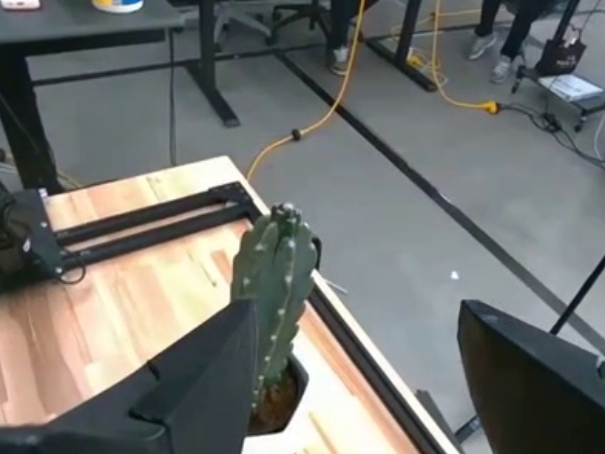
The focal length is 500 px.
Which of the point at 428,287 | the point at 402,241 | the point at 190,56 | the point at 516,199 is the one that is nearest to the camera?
the point at 428,287

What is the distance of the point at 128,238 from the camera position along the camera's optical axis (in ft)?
2.690

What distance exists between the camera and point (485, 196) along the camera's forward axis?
8.119ft

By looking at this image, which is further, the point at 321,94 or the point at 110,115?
the point at 321,94

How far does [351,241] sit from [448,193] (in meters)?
0.653

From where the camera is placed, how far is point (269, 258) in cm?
36.0

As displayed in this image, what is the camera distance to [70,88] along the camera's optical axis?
2837mm

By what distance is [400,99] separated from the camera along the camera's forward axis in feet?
10.375

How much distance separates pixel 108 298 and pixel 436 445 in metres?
0.492

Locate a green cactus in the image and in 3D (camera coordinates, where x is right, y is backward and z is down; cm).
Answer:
(273, 287), at (-2.1, -36.9, 4.5)

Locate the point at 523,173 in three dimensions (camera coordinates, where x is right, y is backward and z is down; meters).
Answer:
(1.200, -2.671, -0.289)

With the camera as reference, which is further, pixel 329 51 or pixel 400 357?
pixel 329 51

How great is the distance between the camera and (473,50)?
3622 millimetres

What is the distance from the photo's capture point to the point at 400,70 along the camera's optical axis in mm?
3490

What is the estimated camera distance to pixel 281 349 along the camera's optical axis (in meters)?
0.432

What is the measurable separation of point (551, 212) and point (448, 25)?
226.5 centimetres

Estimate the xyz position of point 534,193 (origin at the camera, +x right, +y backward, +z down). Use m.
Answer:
(1.201, -2.544, -0.172)

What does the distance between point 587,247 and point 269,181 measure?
59.66 inches
